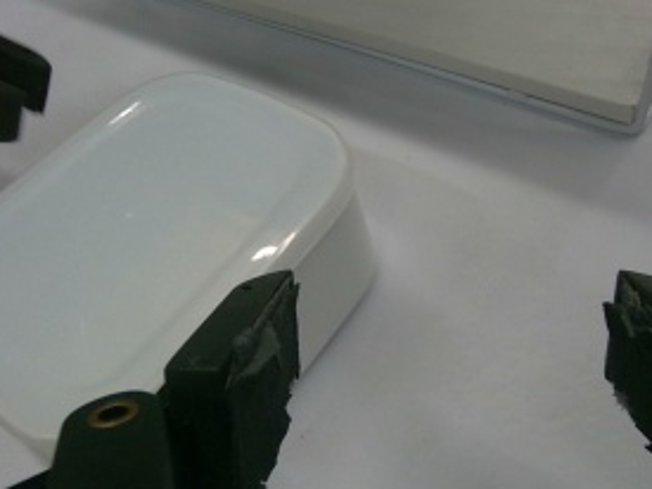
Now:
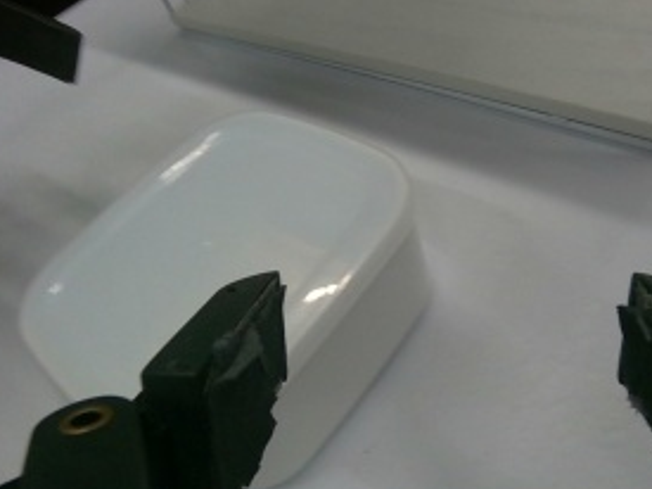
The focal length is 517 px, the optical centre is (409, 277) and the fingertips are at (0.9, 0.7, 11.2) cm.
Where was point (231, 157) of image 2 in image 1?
[160, 122]
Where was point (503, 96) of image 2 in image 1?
[461, 68]
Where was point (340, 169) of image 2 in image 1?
[275, 135]
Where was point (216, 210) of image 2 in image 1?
[141, 178]
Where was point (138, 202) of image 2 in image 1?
[55, 170]
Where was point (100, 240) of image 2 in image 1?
[12, 211]
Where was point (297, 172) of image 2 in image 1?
[230, 137]
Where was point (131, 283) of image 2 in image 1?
[44, 257]
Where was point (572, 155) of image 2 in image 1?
[529, 132]
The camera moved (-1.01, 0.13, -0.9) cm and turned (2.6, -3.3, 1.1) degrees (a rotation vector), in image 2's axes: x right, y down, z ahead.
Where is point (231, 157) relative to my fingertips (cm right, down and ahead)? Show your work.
Match in image 1: (160, 122)
Lens distortion: small
Corrected for the turn = (160, 122) rotated by (-2.6, 3.3, -1.1) degrees = (196, 155)
Disparity in x = 196 - 231 = -35 px
Pixels from centre = 196 - 409 = -213 px
Depth = (focal length · move right - pixels from centre · move ahead) / disparity = (517 · (-1.01) - (-213) · (-0.9)) / (-35) = (-522.17 - 191.7) / (-35) = -713.87 / (-35) = 20.4 cm
Right of the camera = (x - centre x) · depth / focal length = (231 - 409) · 20.4 / 517 = -7.0 cm
Down from the camera = (y - centre y) · depth / focal length = (157 - 277) · 20.4 / 517 = -4.7 cm
Offset = (right, down, depth) - fingertips = (-7.0, -4.7, 20.4) - (0.9, 0.7, 11.2) = (-7.9, -5.4, 9.2) cm
Is that point where the fingertips would close? no
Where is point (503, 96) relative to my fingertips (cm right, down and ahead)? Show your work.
Match in image 1: (461, 68)
Lens distortion: small
Corrected for the turn = (461, 68) rotated by (-2.6, 3.3, -1.1) degrees = (486, 92)
Disparity in x = 486 - 503 = -17 px
Pixels from centre = 486 - 409 = 77 px
Depth = (focal length · move right - pixels from centre · move ahead) / disparity = (517 · (-1.01) - 77 · (-0.9)) / (-17) = (-522.17 - (-69.3)) / (-17) = -452.87 / (-17) = 26.6 cm
Right of the camera = (x - centre x) · depth / focal length = (503 - 409) · 26.6 / 517 = 4.8 cm
Down from the camera = (y - centre y) · depth / focal length = (96 - 277) · 26.6 / 517 = -9.3 cm
Offset = (right, down, depth) - fingertips = (4.8, -9.3, 26.6) - (0.9, 0.7, 11.2) = (3.9, -10.0, 15.4) cm
Is that point where the fingertips would close? no
